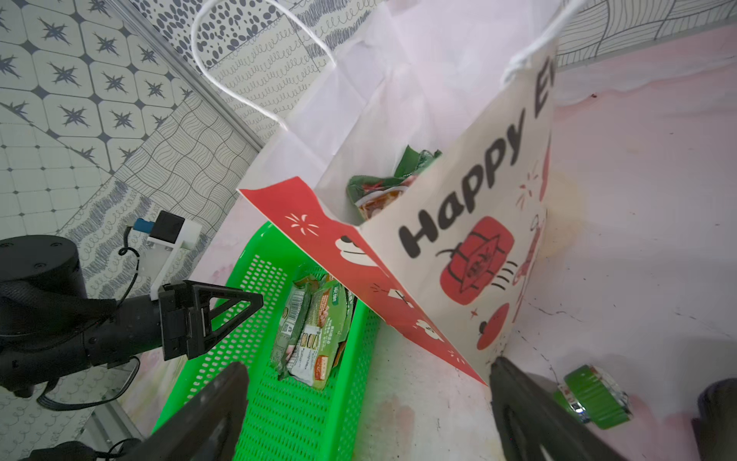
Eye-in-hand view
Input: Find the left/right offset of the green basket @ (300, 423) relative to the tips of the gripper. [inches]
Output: left: 3.3
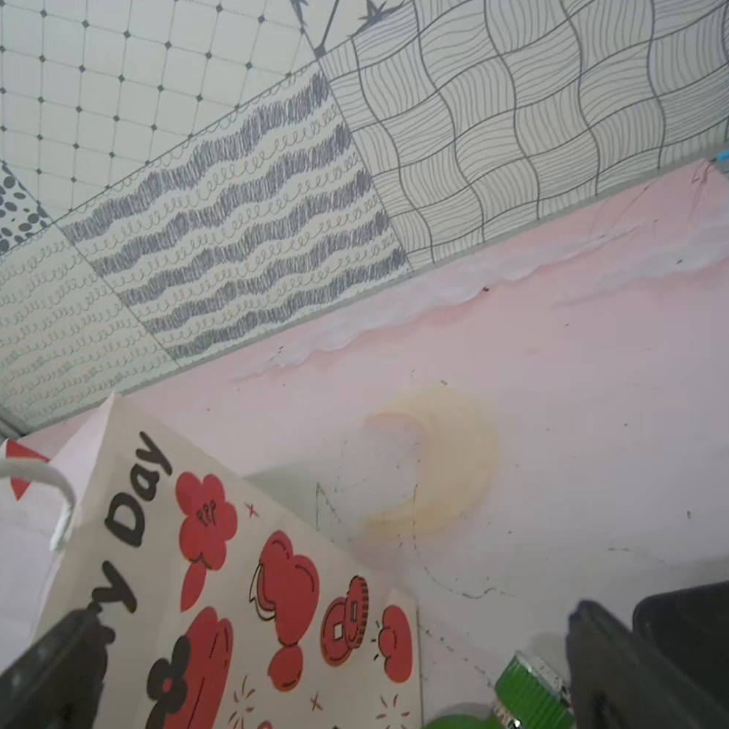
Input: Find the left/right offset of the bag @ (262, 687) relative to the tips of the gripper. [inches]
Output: left: 1.2
